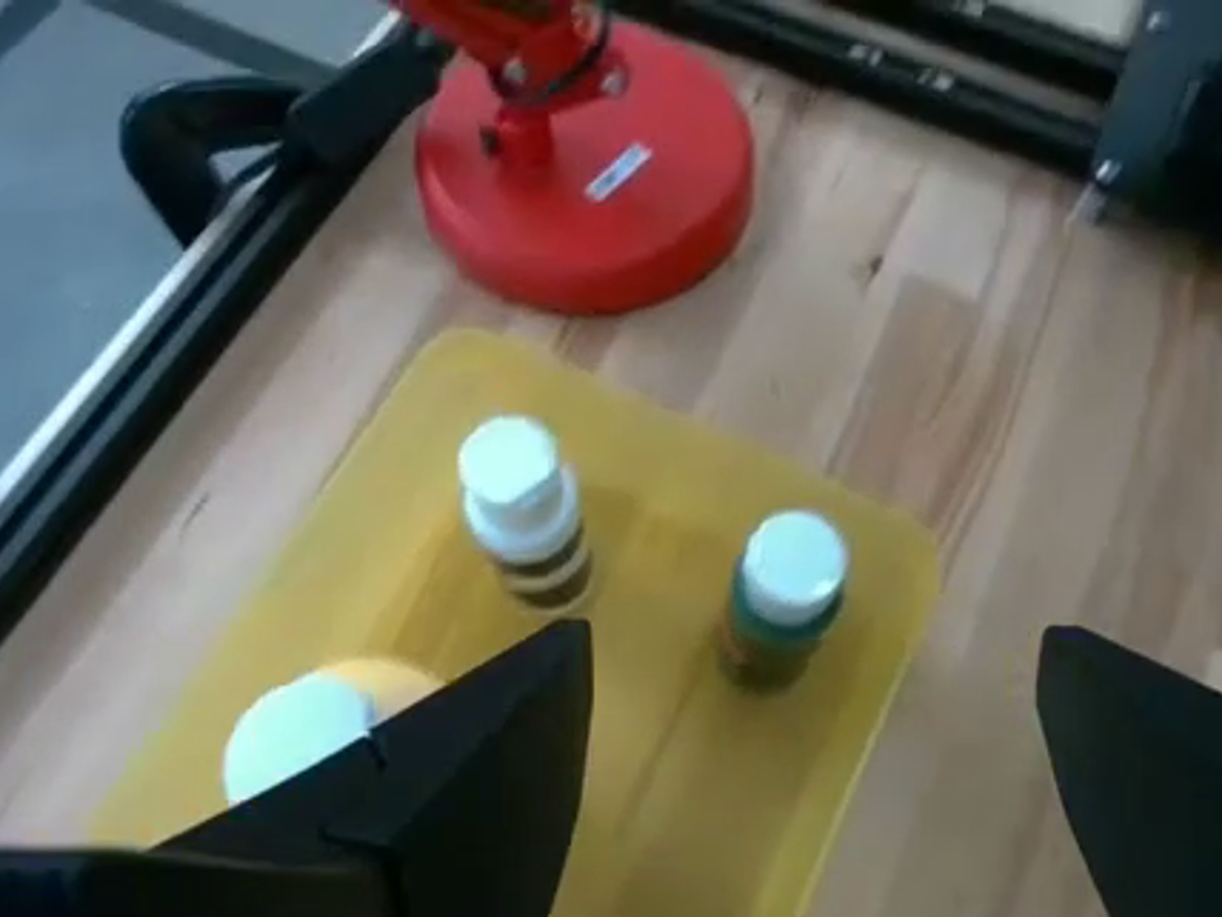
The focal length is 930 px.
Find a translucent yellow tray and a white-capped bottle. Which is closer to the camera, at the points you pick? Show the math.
Translucent yellow tray: pixel (720, 775), depth: about 32.3 cm
White-capped bottle: pixel (523, 518), depth: about 26.2 cm
Compare the depths: 26.2 < 32.3
Answer: white-capped bottle
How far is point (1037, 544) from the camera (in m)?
0.365
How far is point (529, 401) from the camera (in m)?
0.360
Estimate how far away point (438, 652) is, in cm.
33.3
